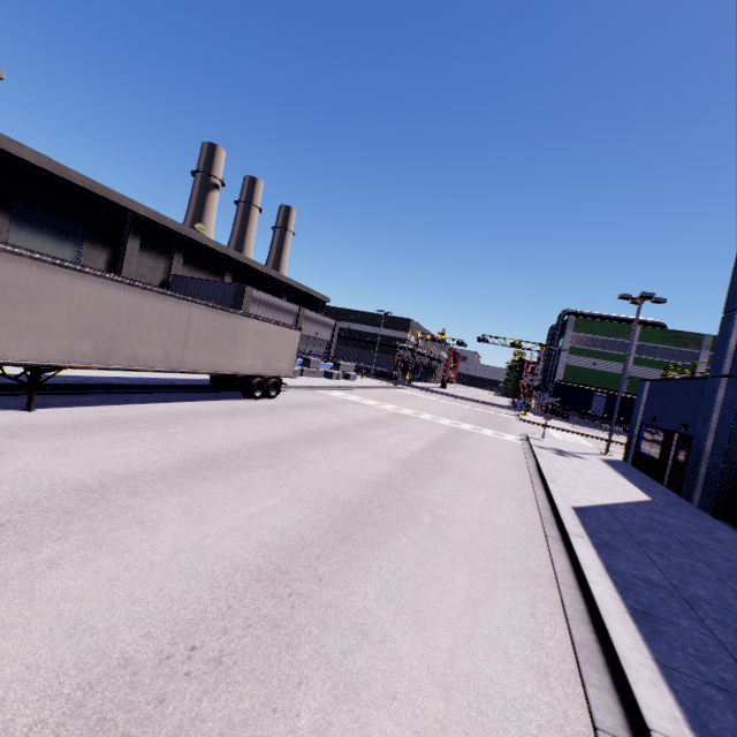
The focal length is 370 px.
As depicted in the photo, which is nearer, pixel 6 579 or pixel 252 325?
pixel 6 579

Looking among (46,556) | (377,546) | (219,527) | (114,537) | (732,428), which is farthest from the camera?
(732,428)

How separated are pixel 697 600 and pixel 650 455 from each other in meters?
15.6

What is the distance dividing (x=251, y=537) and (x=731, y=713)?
6.11 m

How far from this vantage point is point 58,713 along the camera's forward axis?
2838 mm

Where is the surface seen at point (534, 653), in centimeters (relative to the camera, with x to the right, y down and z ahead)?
(206, 353, 456)

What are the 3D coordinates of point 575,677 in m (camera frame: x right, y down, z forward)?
(2.41, 3.61, 4.30)

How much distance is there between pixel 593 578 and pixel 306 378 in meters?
28.7

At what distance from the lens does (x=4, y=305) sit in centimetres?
862

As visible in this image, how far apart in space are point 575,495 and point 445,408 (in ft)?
76.9

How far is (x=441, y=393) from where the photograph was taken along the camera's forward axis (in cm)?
5344

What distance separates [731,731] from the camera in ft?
12.0

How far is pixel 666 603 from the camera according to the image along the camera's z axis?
592 centimetres

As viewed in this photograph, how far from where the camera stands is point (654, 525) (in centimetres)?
1009

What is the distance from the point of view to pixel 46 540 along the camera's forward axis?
188 inches

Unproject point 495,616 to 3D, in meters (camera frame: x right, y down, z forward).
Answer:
(1.77, 3.45, 5.13)

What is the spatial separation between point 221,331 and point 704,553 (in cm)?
1640

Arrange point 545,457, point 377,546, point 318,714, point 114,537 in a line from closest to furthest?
1. point 318,714
2. point 114,537
3. point 377,546
4. point 545,457

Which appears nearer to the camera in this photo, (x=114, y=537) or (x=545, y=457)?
(x=114, y=537)

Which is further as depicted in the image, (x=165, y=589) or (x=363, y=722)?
(x=165, y=589)

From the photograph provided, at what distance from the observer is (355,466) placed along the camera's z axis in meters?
10.7

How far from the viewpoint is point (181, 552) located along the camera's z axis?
5113mm

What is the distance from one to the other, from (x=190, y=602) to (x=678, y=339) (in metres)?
63.1
